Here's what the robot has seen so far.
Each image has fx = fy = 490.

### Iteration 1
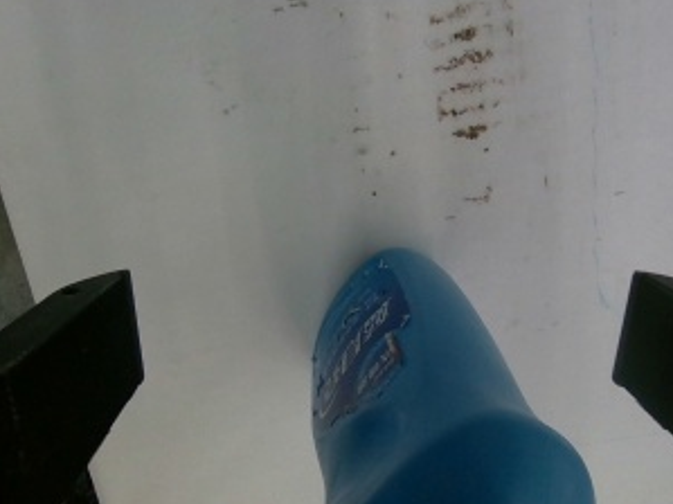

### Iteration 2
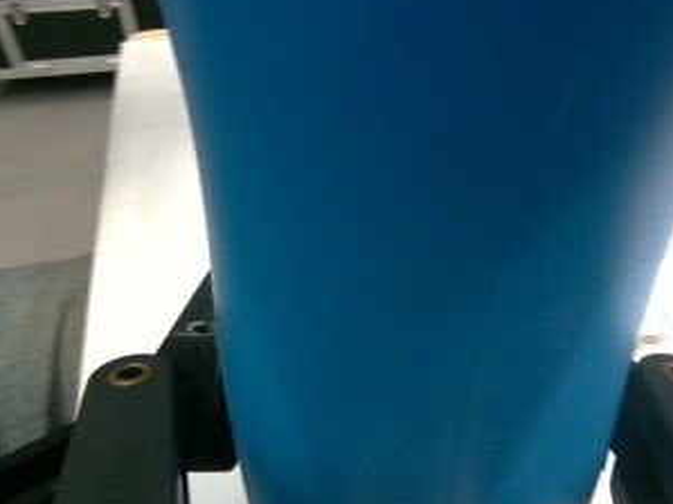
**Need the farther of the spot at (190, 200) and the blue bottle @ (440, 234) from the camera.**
the spot at (190, 200)

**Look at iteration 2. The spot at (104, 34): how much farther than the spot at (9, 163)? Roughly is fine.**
roughly 29 cm

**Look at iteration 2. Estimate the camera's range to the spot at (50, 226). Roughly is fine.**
roughly 127 cm

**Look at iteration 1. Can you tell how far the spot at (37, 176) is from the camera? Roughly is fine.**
roughly 25 cm

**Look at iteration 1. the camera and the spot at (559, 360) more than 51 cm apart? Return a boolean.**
false

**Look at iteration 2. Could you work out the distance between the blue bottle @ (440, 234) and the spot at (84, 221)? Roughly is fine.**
roughly 142 cm

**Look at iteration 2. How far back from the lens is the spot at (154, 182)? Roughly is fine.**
roughly 30 cm

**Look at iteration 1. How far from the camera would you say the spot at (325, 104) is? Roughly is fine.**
roughly 24 cm

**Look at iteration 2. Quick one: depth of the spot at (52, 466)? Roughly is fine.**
roughly 7 cm

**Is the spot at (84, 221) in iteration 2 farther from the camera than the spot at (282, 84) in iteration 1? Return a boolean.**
true

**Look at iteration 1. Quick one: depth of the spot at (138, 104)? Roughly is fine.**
roughly 24 cm

